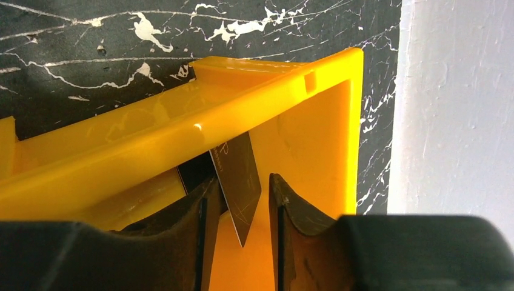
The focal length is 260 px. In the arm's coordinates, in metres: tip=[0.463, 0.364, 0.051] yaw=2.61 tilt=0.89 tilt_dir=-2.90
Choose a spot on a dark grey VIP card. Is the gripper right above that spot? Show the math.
Dark grey VIP card: at (233, 154)
Where the gripper would land: (233, 174)
Gap right in the picture ≈ 0.002 m
Gap up in the picture ≈ 0.012 m
Picture right, in the arm's axes = (cos(yaw), sin(yaw)) = (cos(2.61), sin(2.61)) = (-0.862, 0.507)
Picture up, in the arm's axes = (-sin(yaw), cos(yaw)) = (-0.507, -0.862)
Move = gap right × picture right + gap up × picture up = 0.002 × (-0.862, 0.507) + 0.012 × (-0.507, -0.862) = (-0.008, -0.009) m
Target = tip + move = (0.463, 0.364) + (-0.008, -0.009) = (0.455, 0.355) m
Distance to move = √((-0.008)² + (-0.009)²) = 0.012 m
Lined up (within 0.02 m)? 0.012 < 0.02, so yes
